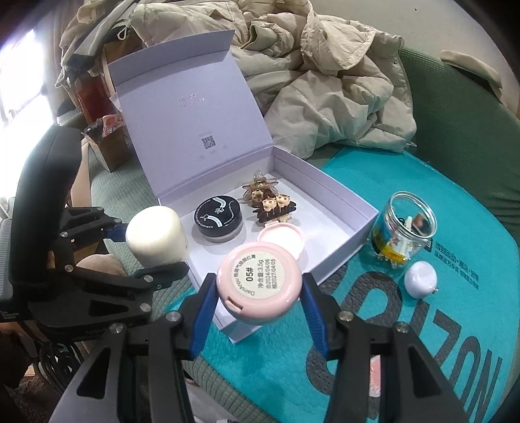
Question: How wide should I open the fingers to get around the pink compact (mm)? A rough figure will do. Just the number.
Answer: 46

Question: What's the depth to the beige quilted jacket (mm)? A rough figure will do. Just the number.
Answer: 317

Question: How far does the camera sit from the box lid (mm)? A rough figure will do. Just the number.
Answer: 264

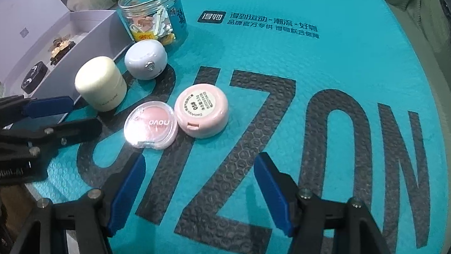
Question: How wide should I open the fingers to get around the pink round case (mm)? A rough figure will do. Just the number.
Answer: 46

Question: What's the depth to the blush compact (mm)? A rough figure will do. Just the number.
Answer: 175

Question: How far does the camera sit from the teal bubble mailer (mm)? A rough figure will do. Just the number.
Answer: 188

